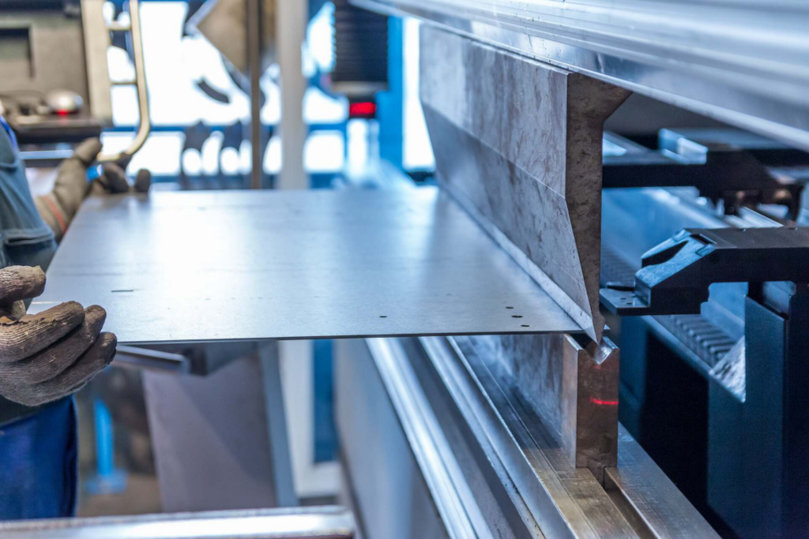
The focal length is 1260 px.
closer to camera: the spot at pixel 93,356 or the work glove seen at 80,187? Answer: spot at pixel 93,356
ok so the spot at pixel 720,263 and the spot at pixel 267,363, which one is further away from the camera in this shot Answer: spot at pixel 267,363
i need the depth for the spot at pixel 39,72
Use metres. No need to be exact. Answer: 2.8
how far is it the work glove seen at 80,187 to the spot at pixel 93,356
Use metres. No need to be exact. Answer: 0.7
